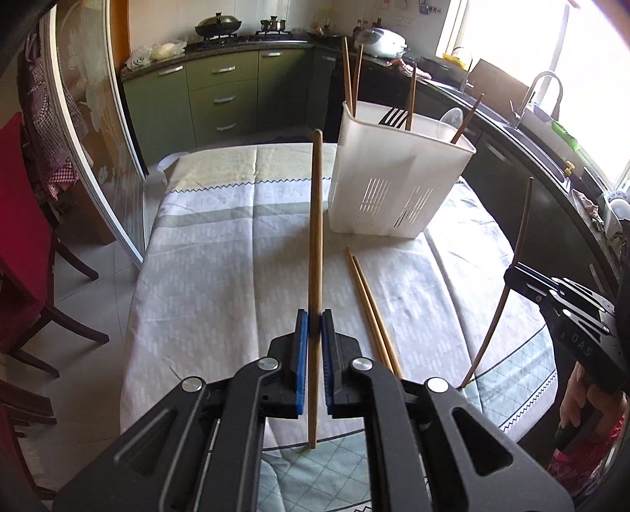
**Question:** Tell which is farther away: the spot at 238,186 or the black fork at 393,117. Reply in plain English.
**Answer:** The spot at 238,186, it's more distant.

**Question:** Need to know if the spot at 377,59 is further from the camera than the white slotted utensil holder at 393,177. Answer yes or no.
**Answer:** Yes

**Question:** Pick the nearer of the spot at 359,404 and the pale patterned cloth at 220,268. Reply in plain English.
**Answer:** The spot at 359,404, it seems.

